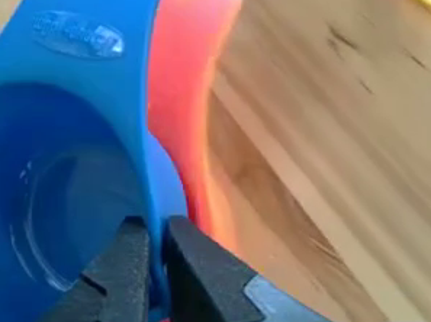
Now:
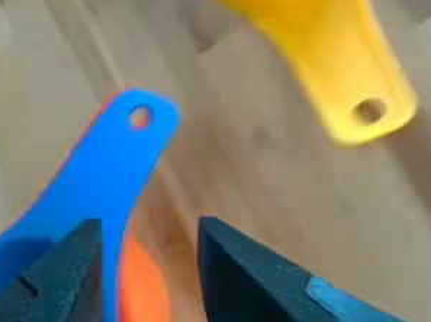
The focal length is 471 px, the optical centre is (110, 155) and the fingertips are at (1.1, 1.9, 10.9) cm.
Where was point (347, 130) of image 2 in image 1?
out of view
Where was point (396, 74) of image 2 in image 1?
out of view
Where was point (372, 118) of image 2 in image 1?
out of view
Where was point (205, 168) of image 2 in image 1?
[277, 86]
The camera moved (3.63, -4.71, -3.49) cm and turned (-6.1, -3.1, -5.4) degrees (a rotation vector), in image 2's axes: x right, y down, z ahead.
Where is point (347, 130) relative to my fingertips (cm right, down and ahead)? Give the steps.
In image 1: out of view, so can't triangulate
Depth: about 17.7 cm
Right of the camera = (x - centre x) * depth / focal length = (347 - 110) * 17.7 / 471 = 8.9 cm
Down from the camera = (y - centre y) * depth / focal length = (130 - 155) * 17.7 / 471 = -0.9 cm
From the fingertips = (right, down, depth) - fingertips = (8.9, -0.9, 17.7) - (1.1, 1.9, 10.9) = (7.8, -2.8, 6.8) cm
Would the fingertips close on that exact spot? no
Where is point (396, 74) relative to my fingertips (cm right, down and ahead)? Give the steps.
In image 1: out of view, so can't triangulate
Depth: about 17.6 cm
Right of the camera = (x - centre x) * depth / focal length = (396 - 110) * 17.6 / 471 = 10.7 cm
Down from the camera = (y - centre y) * depth / focal length = (74 - 155) * 17.6 / 471 = -3.0 cm
From the fingertips = (right, down, depth) - fingertips = (10.7, -3.0, 17.6) - (1.1, 1.9, 10.9) = (9.6, -4.9, 6.7) cm
Would the fingertips close on that exact spot? no
